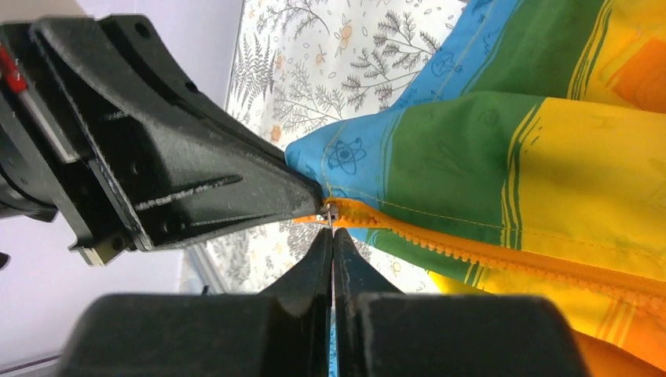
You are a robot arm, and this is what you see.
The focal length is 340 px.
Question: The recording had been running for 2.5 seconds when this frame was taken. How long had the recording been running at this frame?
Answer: 2.5 seconds

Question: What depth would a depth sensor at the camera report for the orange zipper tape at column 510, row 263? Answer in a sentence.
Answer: Relative to the camera, the orange zipper tape at column 510, row 263 sits at a depth of 128 mm.

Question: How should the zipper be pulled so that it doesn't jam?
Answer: Hold the fabric taut and pull gently along the zipper.

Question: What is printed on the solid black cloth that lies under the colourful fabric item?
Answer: The cloth isn't black; it's white with a plant print.

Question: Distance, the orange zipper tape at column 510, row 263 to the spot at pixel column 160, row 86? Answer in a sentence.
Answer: Taking depth into account, the orange zipper tape at column 510, row 263 and the spot at pixel column 160, row 86 are 164 mm apart.

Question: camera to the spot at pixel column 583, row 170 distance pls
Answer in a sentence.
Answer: In this image, the depth of the spot at pixel column 583, row 170 is roughly 115 mm.

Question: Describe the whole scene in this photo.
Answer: A black gripper reaches toward the end of an orange zipper on a fabric item with blue, green and yellow sections. The item rests on a white cloth printed with leafy plants, and a pale plain surface is visible at the left.

